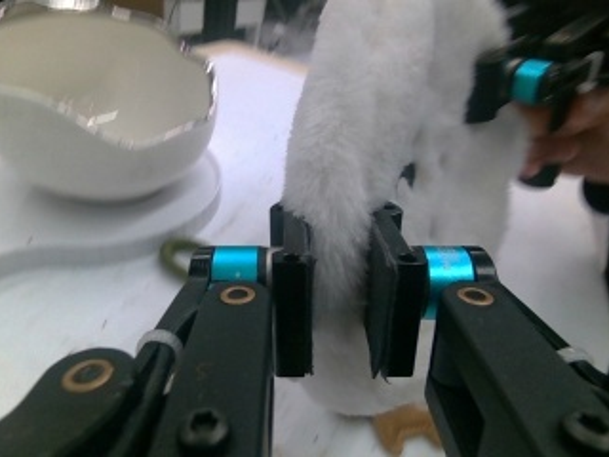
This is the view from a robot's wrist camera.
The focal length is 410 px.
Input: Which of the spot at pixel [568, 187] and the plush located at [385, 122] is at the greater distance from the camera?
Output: the spot at pixel [568, 187]
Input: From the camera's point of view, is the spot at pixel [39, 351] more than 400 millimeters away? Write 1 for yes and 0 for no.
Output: 0
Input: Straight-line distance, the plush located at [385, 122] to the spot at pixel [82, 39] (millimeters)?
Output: 229 millimeters
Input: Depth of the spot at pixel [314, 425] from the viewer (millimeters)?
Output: 186 millimeters
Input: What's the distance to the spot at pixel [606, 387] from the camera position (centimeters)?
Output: 5.9 centimeters
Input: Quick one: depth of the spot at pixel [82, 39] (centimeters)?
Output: 25.5 centimeters
